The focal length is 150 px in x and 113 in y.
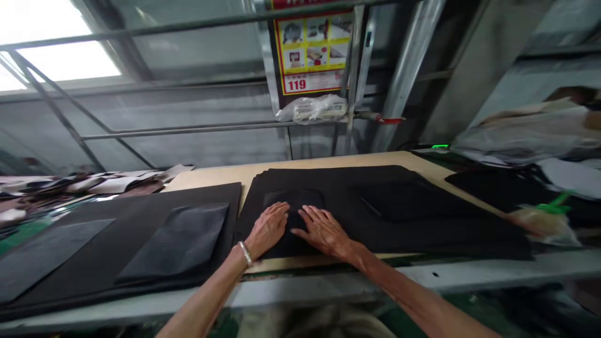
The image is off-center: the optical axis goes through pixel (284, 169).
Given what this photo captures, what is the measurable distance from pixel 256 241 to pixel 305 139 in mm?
1523

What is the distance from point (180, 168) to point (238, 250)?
785 mm

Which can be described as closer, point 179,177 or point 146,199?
point 146,199

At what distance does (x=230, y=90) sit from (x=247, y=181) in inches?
48.07

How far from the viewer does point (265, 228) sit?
30.5 centimetres

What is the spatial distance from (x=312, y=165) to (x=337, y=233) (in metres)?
0.427

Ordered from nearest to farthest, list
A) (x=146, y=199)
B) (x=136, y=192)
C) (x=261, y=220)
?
(x=261, y=220) < (x=146, y=199) < (x=136, y=192)

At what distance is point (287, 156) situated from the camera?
1.705m

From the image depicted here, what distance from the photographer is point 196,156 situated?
5.776 ft

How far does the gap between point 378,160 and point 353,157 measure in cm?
11.0

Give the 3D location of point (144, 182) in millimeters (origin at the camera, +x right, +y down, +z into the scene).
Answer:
(-654, 82, 706)

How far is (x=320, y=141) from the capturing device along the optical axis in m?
1.709

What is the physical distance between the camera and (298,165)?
70.2 centimetres

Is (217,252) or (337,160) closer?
(217,252)

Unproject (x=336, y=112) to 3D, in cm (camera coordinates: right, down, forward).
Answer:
(26.7, -38.7, 77.3)

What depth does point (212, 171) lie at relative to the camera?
75.5cm

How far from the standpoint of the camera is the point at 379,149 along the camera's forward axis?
107.5 centimetres

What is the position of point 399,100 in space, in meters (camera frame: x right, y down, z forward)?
(0.672, -0.536, 0.877)

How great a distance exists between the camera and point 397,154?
2.613 ft

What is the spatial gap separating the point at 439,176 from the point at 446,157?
1.046 feet

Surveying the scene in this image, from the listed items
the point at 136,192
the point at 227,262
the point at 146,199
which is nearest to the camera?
the point at 227,262

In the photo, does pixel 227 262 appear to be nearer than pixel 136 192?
Yes

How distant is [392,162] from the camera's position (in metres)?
0.691
